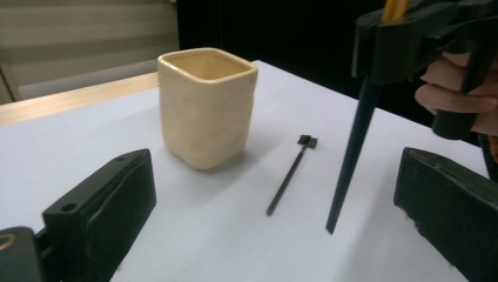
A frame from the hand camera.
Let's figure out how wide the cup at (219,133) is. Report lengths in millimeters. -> about 98 millimetres
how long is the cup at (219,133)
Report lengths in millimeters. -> about 139 millimetres
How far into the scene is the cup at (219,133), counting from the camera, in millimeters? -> about 261 millimetres
